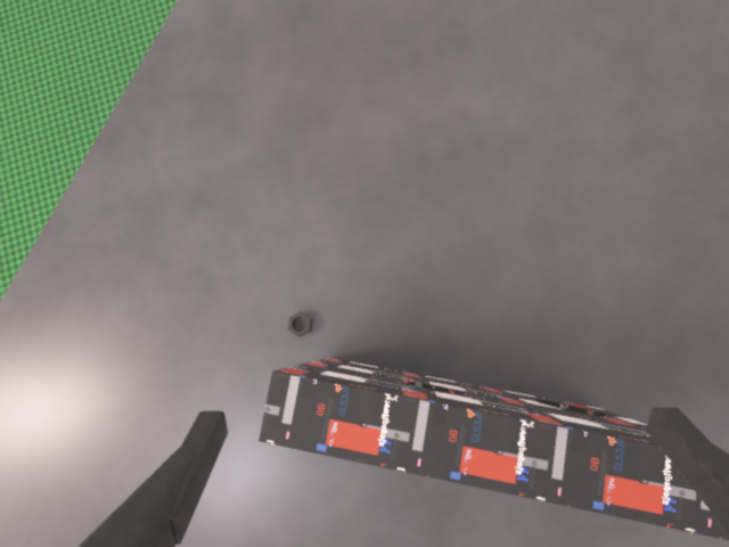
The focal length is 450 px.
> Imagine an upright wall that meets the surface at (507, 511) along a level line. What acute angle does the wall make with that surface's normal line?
0 deg
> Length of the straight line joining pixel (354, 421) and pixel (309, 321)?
15.1 centimeters
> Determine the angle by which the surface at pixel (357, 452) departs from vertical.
90 deg
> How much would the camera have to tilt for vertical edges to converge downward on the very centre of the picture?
10 deg
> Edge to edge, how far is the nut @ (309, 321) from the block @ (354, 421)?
2.3 centimeters
